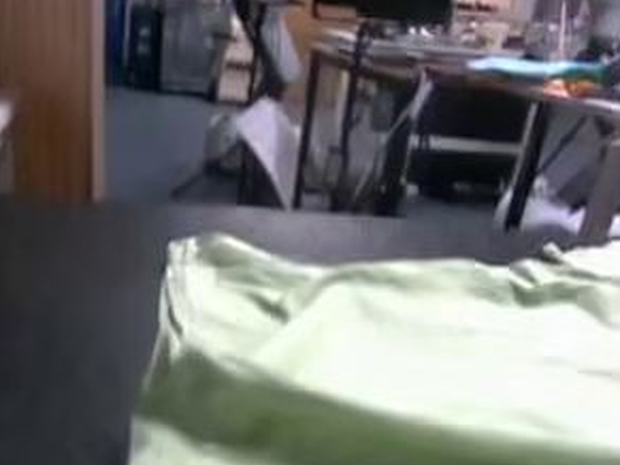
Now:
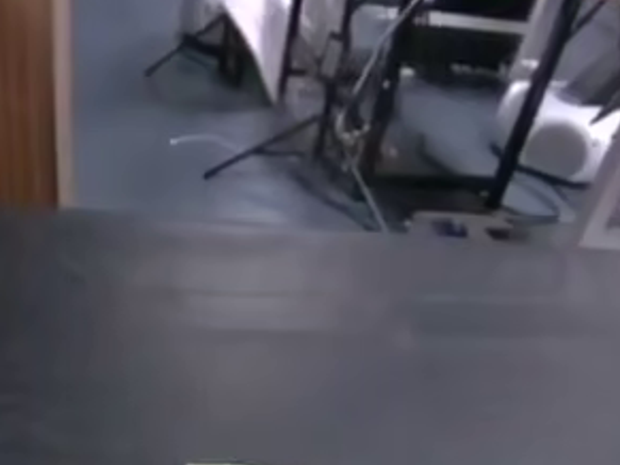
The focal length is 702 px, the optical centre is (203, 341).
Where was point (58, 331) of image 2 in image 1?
[93, 248]
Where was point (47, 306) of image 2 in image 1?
[87, 237]
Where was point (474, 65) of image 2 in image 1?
[474, 182]
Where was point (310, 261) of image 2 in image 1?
[264, 225]
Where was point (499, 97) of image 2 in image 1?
[495, 205]
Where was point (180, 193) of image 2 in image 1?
hidden
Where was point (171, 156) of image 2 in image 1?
hidden
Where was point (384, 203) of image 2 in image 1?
hidden
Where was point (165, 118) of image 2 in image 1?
hidden
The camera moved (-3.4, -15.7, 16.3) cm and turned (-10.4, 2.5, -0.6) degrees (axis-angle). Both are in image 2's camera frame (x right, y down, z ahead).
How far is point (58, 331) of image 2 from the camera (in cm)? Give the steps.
Match in image 1: (93, 248)
Lens distortion: small
Without the rotation = (93, 248) rotated by (10.4, -2.5, 0.6) degrees = (58, 111)
Parallax in y = 111 - 331 = -220 px
Pixels from centre = 111 - 341 = -230 px
Depth = (focal length * move down - pixels from centre * move ahead) / parallax = (702 * (-15.7) - (-230) * 16.3) / (-220) = (-11021.4 - (-3749)) / (-220) = -7272.4 / (-220) = 33.1 cm
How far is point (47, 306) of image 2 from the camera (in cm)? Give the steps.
Match in image 1: (87, 237)
Lens distortion: small
Without the rotation = (87, 237) rotated by (10.4, -2.5, 0.6) degrees = (51, 99)
Parallax in y = 99 - 306 = -207 px
Pixels from centre = 99 - 341 = -242 px
Depth = (focal length * move down - pixels from centre * move ahead) / parallax = (702 * (-15.7) - (-242) * 16.3) / (-207) = (-11021.4 - (-3944.6)) / (-207) = -7076.8 / (-207) = 34.2 cm
